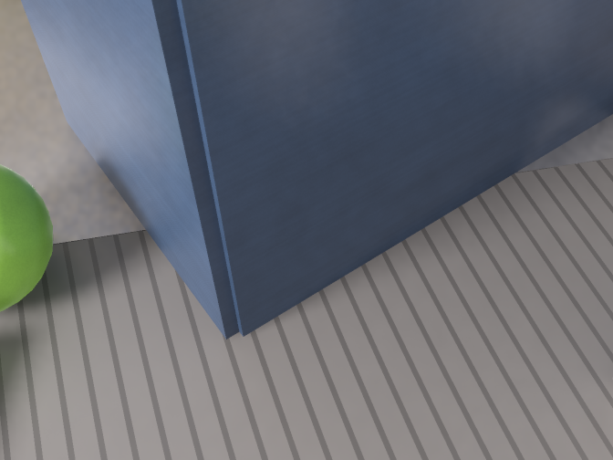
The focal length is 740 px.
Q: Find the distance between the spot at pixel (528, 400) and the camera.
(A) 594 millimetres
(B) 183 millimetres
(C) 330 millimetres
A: C
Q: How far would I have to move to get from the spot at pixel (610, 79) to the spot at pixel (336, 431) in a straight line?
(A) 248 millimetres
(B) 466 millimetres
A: A
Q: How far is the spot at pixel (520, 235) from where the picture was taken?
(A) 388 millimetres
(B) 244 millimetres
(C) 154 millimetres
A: A
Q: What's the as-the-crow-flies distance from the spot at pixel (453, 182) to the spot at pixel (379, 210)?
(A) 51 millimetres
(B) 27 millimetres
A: A
